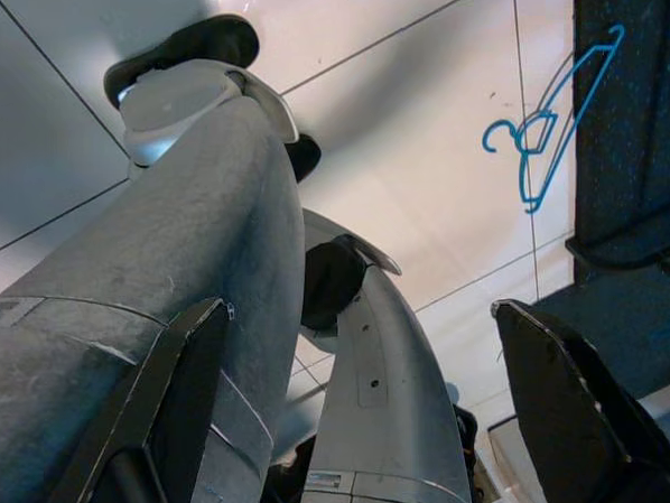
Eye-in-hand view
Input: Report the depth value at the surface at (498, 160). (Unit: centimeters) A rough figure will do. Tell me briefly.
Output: From the lens, the surface at (498, 160) is about 74 cm away.
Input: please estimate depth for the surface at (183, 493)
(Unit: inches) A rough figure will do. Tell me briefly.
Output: In camera coordinates, the surface at (183, 493) has a depth of 3 in.
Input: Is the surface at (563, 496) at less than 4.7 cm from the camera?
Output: No.
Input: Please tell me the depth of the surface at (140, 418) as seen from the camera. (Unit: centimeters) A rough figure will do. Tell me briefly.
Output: From the lens, the surface at (140, 418) is about 7 cm away.
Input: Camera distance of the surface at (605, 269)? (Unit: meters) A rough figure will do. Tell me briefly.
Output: The range from the camera to the surface at (605, 269) is 0.86 m.
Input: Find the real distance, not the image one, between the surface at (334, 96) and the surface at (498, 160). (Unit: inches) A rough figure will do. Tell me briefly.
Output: distance from the surface at (334, 96) to the surface at (498, 160) is roughly 12 in
